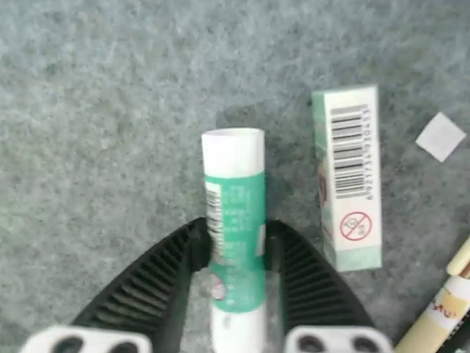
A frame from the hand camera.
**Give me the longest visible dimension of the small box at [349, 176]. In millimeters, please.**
around 59 mm

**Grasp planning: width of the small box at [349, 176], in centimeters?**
around 1.9 cm

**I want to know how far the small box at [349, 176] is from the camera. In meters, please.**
around 0.102 m

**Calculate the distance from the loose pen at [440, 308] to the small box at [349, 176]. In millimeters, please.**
around 68 mm

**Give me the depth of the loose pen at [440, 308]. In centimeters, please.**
around 12.4 cm

